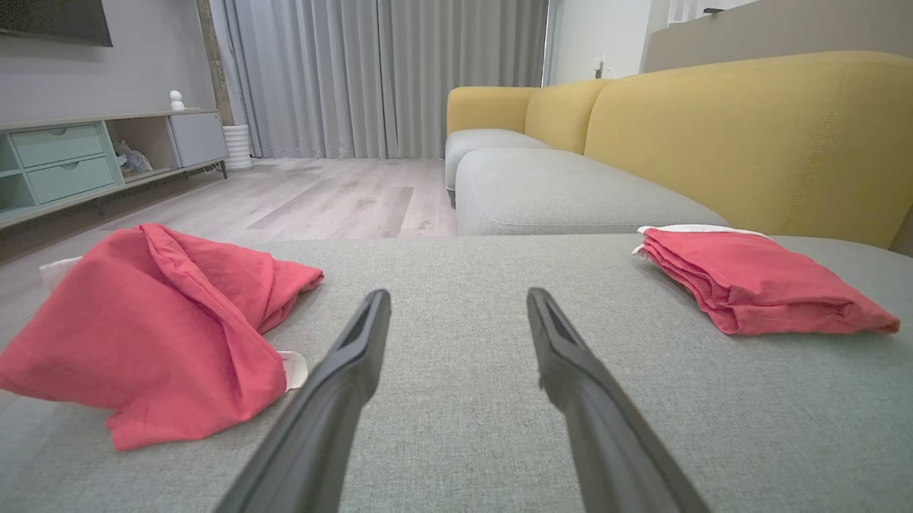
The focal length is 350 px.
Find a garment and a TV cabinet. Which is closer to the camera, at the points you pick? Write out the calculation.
Garment: at (157, 320), depth ~ 20.5 cm
TV cabinet: at (78, 157), depth ~ 148.9 cm
Comparison: 20.5 < 148.9
Answer: garment
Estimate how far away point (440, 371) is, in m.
0.247
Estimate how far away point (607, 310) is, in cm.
31.1
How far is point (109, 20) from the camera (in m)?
1.913
